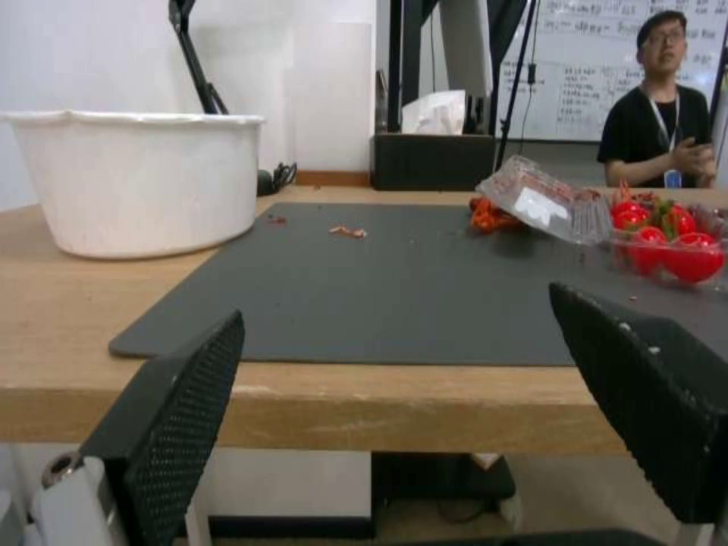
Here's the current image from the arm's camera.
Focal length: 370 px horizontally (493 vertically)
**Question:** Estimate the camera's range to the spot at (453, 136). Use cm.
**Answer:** I'd say 67.7cm.

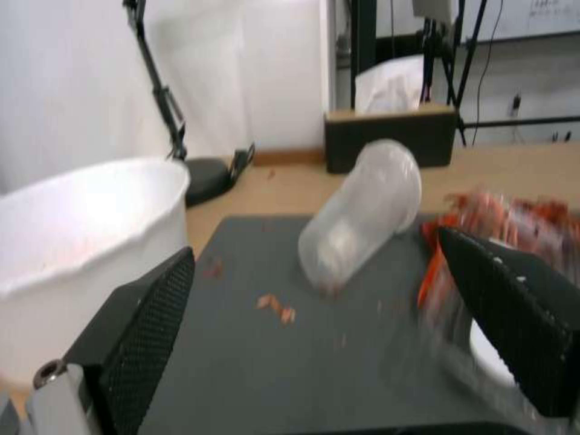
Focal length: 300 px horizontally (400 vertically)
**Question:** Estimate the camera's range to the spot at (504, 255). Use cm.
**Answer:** I'd say 9.1cm.

